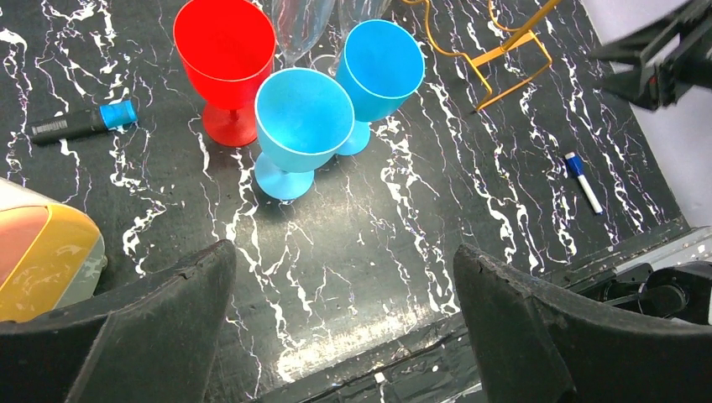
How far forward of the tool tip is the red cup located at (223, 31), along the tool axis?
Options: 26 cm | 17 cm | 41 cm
26 cm
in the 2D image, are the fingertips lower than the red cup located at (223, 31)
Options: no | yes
yes
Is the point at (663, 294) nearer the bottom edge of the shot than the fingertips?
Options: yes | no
yes
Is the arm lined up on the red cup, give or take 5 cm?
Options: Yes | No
No
